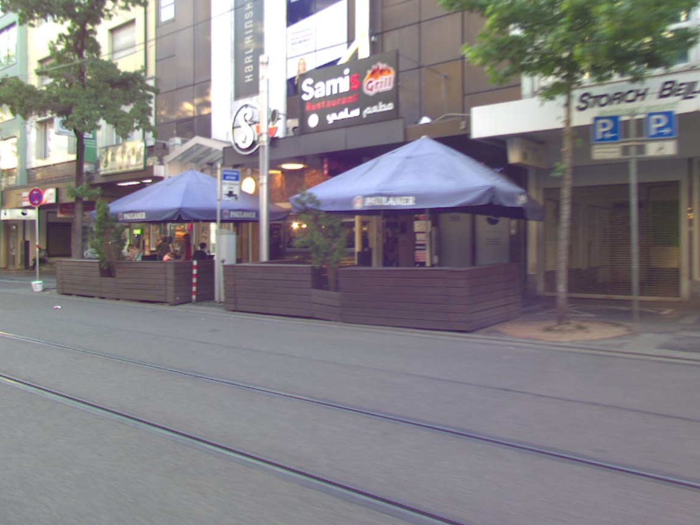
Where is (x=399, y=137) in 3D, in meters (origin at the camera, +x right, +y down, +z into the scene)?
(1.09, -2.67, 13.22)

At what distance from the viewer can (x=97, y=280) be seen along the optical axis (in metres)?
16.0

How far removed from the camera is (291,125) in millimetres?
17030

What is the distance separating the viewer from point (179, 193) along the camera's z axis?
15.2 m

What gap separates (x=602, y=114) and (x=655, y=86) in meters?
0.95

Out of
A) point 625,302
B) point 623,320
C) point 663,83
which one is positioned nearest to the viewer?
point 663,83

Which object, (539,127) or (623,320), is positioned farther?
(539,127)

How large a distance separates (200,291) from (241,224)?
13.9 ft

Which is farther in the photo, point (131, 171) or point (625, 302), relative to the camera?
point (131, 171)

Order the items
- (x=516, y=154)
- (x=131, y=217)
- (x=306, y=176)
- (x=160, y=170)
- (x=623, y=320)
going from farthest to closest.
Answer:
1. (x=160, y=170)
2. (x=306, y=176)
3. (x=131, y=217)
4. (x=516, y=154)
5. (x=623, y=320)

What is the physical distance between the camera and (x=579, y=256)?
54.1 ft

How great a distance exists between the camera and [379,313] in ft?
34.1

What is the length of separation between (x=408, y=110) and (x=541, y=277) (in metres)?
5.51

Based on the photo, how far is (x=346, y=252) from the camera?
436 inches

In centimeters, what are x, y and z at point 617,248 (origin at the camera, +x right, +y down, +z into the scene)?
(817, -44, 1876)

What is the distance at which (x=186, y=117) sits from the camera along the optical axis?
72.5ft

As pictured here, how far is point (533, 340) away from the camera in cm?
882

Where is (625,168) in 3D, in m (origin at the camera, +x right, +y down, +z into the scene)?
(5.81, -1.93, 12.88)

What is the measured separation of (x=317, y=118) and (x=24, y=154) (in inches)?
890

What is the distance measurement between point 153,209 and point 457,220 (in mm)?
7706

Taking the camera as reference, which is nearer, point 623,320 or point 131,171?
point 623,320

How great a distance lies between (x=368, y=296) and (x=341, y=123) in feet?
17.6

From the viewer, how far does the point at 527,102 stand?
37.2ft
